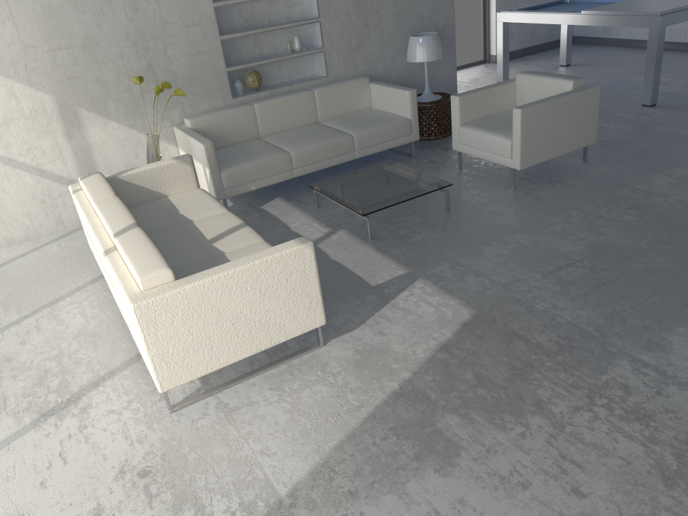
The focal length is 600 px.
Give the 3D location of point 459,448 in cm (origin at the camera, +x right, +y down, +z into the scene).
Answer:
(43, 71, 223)

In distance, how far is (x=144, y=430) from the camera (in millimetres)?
2531

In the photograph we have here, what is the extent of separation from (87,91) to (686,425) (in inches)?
172

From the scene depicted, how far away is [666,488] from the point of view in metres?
1.97

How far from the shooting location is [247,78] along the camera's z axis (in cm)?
517

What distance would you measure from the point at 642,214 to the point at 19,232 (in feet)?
14.7

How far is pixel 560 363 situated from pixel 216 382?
154 cm

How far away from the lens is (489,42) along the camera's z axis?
8.43m

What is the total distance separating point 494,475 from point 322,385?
85 centimetres

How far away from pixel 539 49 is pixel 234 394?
7885 mm

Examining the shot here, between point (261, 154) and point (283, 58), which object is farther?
point (283, 58)

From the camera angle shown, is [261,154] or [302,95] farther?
[302,95]

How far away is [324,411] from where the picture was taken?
2.50m

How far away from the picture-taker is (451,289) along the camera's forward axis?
3232mm

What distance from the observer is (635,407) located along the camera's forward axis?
2.30 metres

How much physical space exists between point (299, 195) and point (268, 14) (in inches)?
67.3

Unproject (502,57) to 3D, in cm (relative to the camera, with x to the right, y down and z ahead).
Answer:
(191, -241, 715)

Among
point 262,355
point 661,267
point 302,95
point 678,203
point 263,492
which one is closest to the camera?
point 263,492

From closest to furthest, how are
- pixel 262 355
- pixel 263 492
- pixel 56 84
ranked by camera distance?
pixel 263 492 < pixel 262 355 < pixel 56 84

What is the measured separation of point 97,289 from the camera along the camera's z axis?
374 cm

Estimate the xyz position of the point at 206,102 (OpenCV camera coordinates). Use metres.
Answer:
(-1.15, -1.30, 4.98)

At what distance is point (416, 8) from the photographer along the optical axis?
5660 millimetres

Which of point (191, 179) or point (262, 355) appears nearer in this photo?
point (262, 355)
